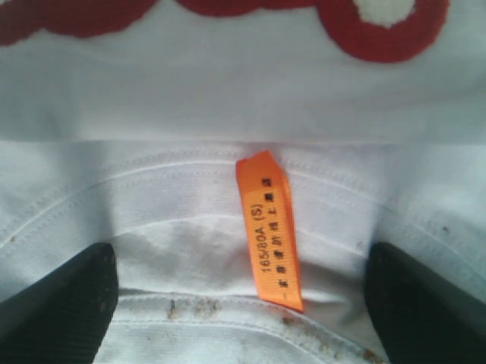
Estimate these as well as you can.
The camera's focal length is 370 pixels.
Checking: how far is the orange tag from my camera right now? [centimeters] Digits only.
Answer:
10.6
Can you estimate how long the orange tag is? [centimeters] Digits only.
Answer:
4.8
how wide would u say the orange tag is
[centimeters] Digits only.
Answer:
1.4
